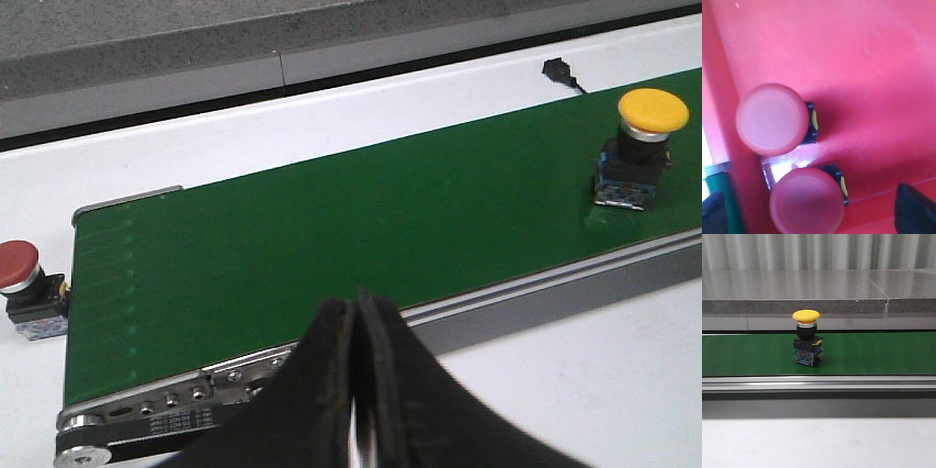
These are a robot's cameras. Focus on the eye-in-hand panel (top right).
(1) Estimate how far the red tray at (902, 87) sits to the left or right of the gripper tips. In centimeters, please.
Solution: Right: 6.6 centimeters
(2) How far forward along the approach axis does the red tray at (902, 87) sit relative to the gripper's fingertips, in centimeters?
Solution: Roughly 10.2 centimeters
